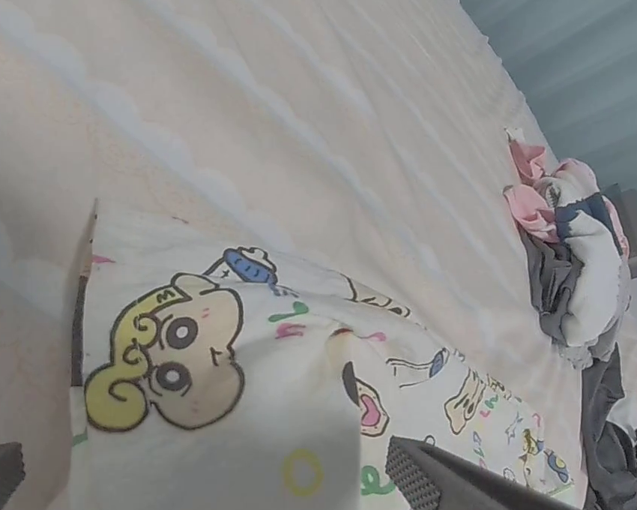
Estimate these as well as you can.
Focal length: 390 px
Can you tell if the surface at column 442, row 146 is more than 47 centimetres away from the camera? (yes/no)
no
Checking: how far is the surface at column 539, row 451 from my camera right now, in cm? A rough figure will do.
32
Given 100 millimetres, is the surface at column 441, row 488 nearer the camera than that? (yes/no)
yes
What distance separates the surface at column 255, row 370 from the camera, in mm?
100
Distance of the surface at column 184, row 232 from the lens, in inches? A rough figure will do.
5
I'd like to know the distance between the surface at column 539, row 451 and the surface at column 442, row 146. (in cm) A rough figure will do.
29
